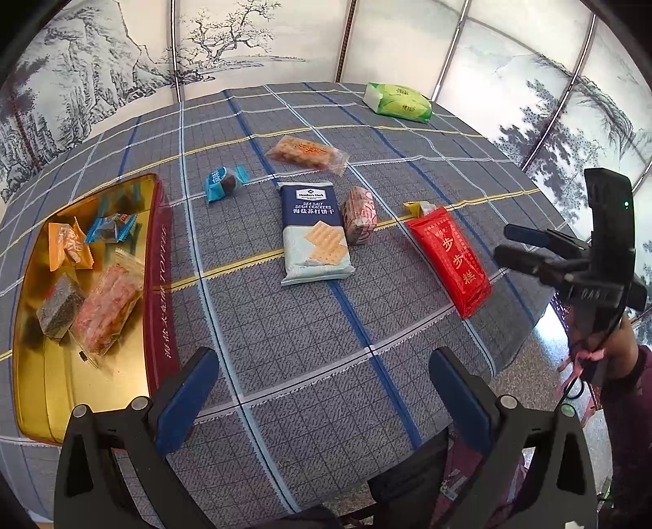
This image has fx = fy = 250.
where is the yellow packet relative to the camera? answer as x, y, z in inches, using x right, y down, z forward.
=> (4.3, -3.1, 10.6)
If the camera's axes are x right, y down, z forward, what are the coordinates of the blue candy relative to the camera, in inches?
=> (-4.1, -3.8, 9.2)
